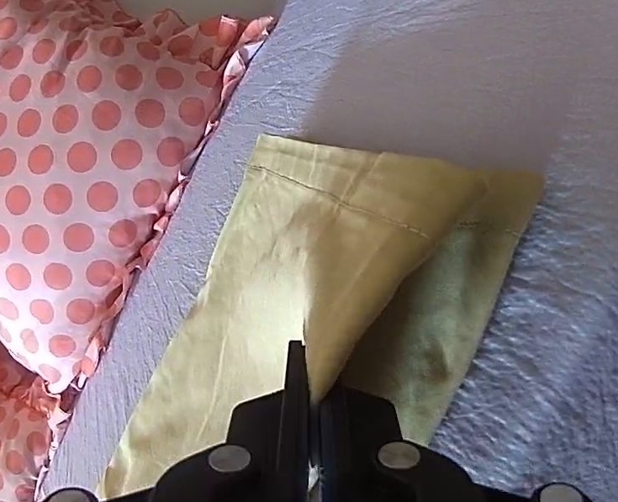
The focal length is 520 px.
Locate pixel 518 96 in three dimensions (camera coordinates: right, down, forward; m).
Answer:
(0.063, -0.046, 0.141)

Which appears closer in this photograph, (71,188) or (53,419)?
(71,188)

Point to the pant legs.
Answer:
[340, 250]

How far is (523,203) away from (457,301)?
2.9 cm

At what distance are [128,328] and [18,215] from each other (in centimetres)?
15.5

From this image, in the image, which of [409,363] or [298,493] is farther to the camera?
[409,363]

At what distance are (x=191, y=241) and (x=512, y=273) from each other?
11.17 inches

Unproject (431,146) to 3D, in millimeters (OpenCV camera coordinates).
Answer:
(41, -35, 169)

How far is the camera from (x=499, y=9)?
168 mm

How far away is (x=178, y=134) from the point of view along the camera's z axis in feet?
1.53

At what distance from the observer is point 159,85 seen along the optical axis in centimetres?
46.1

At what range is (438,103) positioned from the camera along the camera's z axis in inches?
6.93

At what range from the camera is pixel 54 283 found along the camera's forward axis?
17.90 inches

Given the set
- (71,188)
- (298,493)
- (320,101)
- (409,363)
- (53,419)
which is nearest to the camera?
(298,493)

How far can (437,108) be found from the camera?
0.573 feet

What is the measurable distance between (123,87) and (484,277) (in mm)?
423

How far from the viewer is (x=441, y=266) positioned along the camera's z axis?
13.4 centimetres

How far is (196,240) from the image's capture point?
36.1cm
